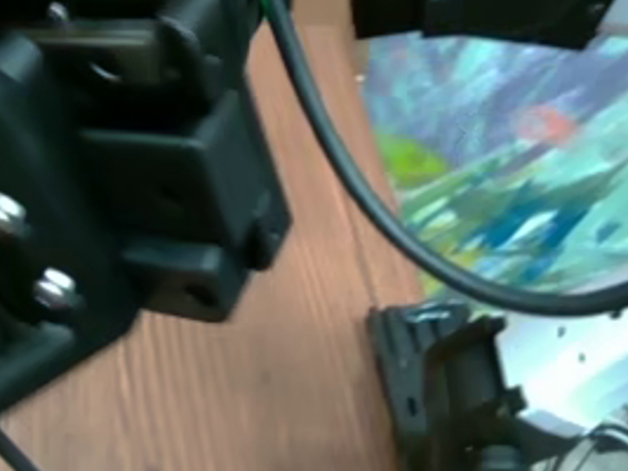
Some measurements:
| pixel (589, 182) z distance from camera | 1276 millimeters |
| pixel (337, 465) z distance from camera | 559 millimeters |
| pixel (137, 147) z distance from camera | 148 millimeters |
| pixel (241, 5) z distance from camera | 183 millimeters |
| pixel (506, 450) z distance from camera | 416 millimeters |
